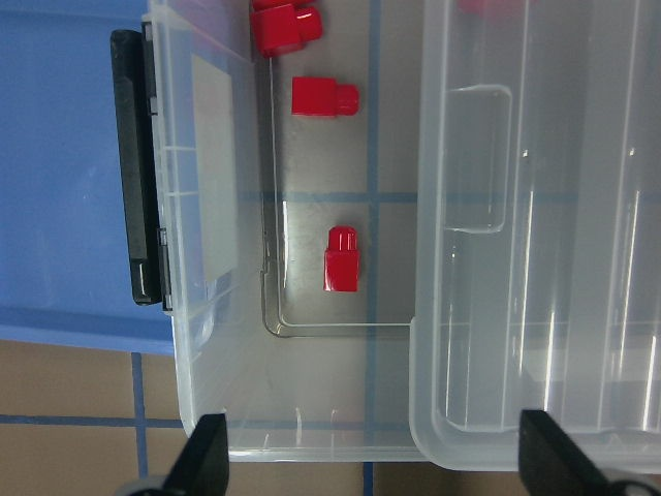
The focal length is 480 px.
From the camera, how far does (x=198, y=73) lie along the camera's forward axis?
316 millimetres

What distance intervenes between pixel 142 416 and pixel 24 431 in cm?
13.2

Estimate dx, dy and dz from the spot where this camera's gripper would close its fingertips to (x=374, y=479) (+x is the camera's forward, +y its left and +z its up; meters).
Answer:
(0.347, -0.031, -0.186)

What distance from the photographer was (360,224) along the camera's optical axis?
1.513 feet

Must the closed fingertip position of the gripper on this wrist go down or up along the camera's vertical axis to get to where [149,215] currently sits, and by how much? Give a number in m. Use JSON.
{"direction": "up", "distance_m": 0.080}

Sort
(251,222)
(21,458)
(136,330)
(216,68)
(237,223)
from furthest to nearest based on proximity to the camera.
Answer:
(21,458), (136,330), (251,222), (237,223), (216,68)

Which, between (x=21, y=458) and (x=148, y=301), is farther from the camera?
(x=21, y=458)

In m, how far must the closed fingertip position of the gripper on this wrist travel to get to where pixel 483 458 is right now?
0.20

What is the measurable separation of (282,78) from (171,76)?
172mm

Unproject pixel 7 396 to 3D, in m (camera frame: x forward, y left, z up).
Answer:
(0.507, 0.346, -0.156)

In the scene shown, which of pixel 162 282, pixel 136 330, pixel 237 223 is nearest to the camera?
pixel 162 282

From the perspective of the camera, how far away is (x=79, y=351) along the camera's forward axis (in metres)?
0.49

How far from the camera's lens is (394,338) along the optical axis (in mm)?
479

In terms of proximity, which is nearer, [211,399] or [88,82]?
[211,399]

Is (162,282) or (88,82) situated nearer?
(162,282)

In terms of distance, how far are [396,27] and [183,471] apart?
41.5 centimetres

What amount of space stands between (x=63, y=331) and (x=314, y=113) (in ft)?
1.06

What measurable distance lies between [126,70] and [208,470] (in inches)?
10.38

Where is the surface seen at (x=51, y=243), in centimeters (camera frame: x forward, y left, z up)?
(47.5, 28.0, 0.7)

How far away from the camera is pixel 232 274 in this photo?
1.259ft

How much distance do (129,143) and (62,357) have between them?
30.0 cm

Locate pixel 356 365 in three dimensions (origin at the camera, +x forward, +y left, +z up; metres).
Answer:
(0.484, -0.024, -0.117)

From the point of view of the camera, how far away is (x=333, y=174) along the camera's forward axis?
1.488ft

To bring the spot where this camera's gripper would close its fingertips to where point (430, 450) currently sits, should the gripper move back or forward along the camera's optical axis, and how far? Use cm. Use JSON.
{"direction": "forward", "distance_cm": 15.9}

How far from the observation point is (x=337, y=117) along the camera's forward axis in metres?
0.44

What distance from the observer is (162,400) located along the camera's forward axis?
501 mm

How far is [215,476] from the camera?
5.23 inches
